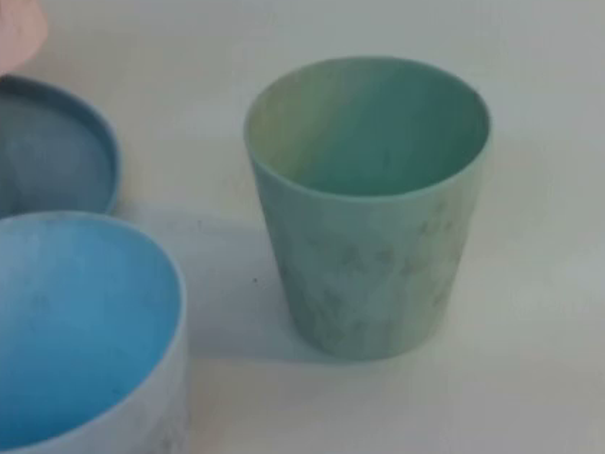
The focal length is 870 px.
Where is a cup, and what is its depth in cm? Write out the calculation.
Pixel: (368, 146)
Edge pixels: (350, 58), (419, 342)
Span in pixels = √((419 − 350)² + (342 − 58)²) = 292 px
Physical span ≈ 10.5 cm
Distance = focal length × physical span / span in pixels = 870 × 10.5 / 292 = 31.3 cm
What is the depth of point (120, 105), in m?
0.441
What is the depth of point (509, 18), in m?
0.510
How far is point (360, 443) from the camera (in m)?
0.297
